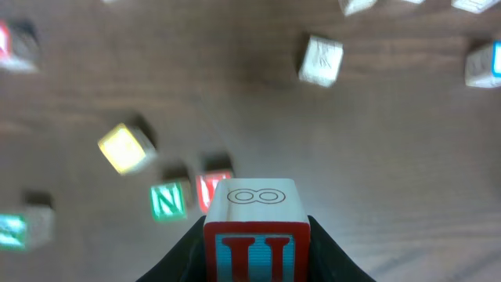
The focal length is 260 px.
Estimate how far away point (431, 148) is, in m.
0.25
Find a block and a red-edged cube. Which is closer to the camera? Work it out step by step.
Block: pixel (256, 224), depth: about 7.1 cm
Red-edged cube: pixel (207, 180), depth: about 22.2 cm
Depths: 7.1 < 22.2
Answer: block
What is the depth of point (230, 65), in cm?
25.5
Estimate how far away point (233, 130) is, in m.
0.25
